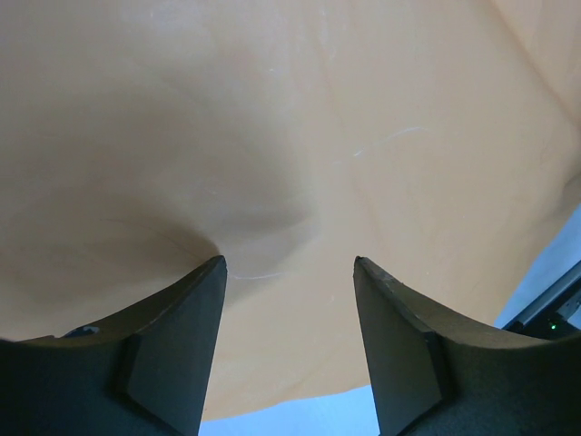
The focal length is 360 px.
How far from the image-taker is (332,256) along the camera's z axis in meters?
0.186

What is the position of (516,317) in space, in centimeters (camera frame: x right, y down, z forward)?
(26.7, 11.2, 42.0)

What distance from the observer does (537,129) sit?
23.8cm

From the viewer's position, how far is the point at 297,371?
0.718ft

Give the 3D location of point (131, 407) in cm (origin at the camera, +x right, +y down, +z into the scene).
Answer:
(-3.0, 3.4, 6.6)

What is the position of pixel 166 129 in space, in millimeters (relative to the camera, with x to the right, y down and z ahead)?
(-41, -30, 114)

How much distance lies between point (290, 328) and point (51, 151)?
140 millimetres

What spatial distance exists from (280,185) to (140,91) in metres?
0.063

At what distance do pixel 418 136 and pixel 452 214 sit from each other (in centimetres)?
7.6

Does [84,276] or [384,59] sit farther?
[384,59]

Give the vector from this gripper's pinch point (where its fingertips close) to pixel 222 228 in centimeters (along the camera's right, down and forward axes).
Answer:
(-2.6, -1.5, -0.7)

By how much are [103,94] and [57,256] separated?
5.4 cm

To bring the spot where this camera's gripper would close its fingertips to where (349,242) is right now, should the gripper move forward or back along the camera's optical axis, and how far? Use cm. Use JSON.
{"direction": "forward", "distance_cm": 3.9}

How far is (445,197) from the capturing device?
216mm

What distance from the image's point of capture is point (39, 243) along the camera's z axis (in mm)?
109

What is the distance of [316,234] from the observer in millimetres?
172

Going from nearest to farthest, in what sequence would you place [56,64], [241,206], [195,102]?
[56,64]
[195,102]
[241,206]

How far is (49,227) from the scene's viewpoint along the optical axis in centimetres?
10.9

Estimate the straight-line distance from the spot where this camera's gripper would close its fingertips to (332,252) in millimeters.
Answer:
41

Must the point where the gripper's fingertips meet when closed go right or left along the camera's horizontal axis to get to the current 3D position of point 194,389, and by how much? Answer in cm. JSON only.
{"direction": "left", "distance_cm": 2.7}

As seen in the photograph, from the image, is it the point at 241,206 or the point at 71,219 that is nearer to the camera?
the point at 71,219

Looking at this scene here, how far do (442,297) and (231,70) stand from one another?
0.238m

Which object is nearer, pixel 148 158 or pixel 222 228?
pixel 148 158

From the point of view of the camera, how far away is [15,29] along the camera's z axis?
0.281 feet

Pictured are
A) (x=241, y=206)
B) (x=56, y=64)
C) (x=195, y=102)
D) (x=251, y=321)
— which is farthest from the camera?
(x=251, y=321)

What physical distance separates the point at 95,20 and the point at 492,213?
0.263 meters

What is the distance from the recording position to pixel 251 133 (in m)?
0.130
